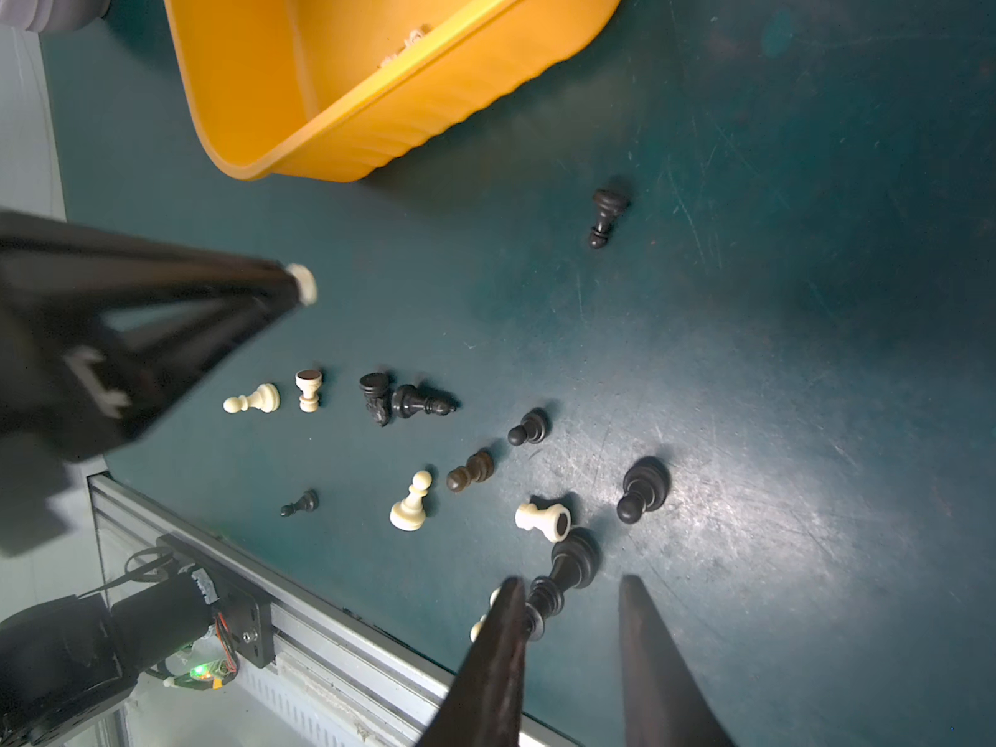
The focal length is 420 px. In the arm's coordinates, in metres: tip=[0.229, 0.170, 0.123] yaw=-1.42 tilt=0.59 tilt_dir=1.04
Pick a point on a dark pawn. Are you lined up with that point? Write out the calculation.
Dark pawn: pixel (648, 480)
Where the gripper would land: (676, 458)
Offset right in the picture: about -0.011 m
Offset up in the picture: about -0.010 m
Picture right, in the arm's axes = (cos(yaw), sin(yaw)) = (cos(-1.42), sin(-1.42)) = (0.150, -0.989)
Picture up, in the arm's axes = (-sin(yaw), cos(yaw)) = (0.989, 0.150)
Move = offset right * picture right + offset up * picture up = -0.011 * (0.150, -0.989) + (-0.010) * (0.989, 0.150) = (-0.012, 0.009) m
Target = tip + move = (0.229, 0.170) + (-0.012, 0.009) = (0.217, 0.179) m
Length of the move = sqrt((-0.012)^2 + 0.009^2) = 0.015 m
Lined up (within 0.02 m)? 0.015 < 0.02, so yes
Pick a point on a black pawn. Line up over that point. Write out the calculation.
Black pawn: pixel (532, 431)
Where the gripper would land: (676, 458)
Offset right in the picture: about -0.073 m
Offset up in the picture: about 0.005 m
Picture right, in the arm's axes = (cos(yaw), sin(yaw)) = (cos(-1.42), sin(-1.42)) = (0.150, -0.989)
Picture up, in the arm's axes = (-sin(yaw), cos(yaw)) = (0.989, 0.150)
Move = offset right * picture right + offset up * picture up = -0.073 * (0.150, -0.989) + 0.005 * (0.989, 0.150) = (-0.006, 0.073) m
Target = tip + move = (0.229, 0.170) + (-0.006, 0.073) = (0.223, 0.243) m
Length of the move = sqrt((-0.006)^2 + 0.073^2) = 0.073 m
Lined up to begin with (within 0.02 m)? 0.073 >= 0.02, so no
